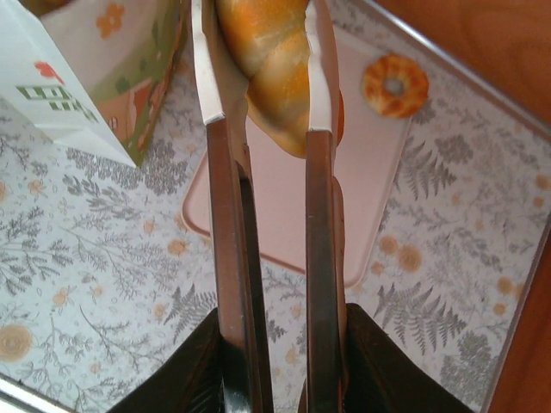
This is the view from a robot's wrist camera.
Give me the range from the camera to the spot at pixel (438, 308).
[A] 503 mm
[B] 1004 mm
A
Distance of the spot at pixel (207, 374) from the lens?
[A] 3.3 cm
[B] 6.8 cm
B
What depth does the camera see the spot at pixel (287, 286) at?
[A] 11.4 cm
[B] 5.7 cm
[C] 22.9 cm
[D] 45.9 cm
D
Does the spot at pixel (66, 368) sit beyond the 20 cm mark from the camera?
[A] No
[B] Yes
B
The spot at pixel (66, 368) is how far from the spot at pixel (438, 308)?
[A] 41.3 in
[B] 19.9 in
B
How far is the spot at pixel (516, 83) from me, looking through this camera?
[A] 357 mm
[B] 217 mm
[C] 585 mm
C
